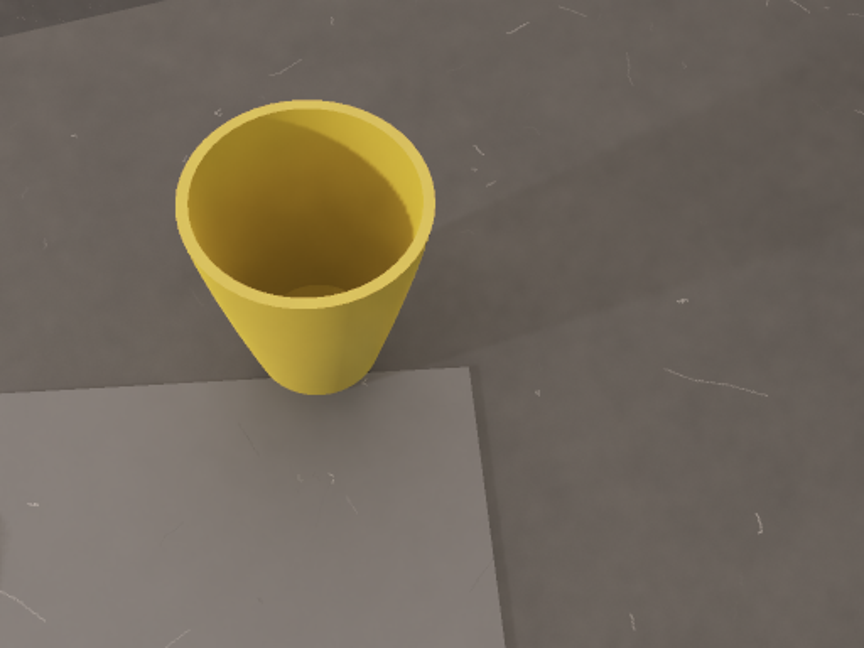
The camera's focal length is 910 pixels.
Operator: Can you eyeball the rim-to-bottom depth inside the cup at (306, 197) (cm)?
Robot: 9.8 cm.
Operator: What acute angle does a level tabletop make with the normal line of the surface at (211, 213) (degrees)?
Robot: 8°.
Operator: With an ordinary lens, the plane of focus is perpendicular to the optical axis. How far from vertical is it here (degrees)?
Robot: 61°.
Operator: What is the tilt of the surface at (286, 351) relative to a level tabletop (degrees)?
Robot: 80°.
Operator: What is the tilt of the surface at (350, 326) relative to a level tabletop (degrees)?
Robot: 82°.
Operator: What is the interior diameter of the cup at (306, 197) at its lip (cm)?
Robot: 8.1 cm.
